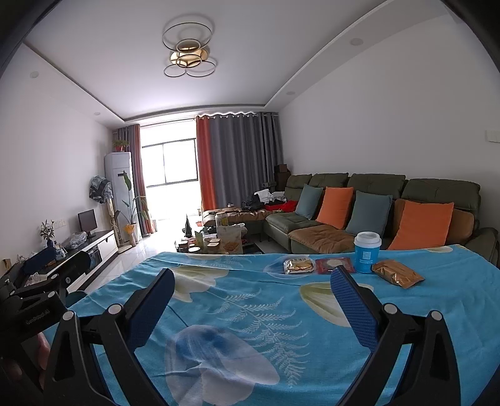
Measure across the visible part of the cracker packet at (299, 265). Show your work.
Actual span ~ 6.4 cm
Opposite edges: (283, 267), (313, 265)
Apparent span = sqrt((313 - 283)**2 + (267 - 265)**2) = 30 px
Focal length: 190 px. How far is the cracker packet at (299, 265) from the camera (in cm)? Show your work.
Depth = focal length * actual span / apparent span = 190 * 6.4 / 30 = 40.5 cm
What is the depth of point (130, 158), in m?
2.936
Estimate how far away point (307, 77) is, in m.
2.160
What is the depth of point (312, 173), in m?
2.881
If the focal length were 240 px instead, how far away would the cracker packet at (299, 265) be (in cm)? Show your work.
Depth = focal length * actual span / apparent span = 240 * 6.4 / 30 = 51.2 cm
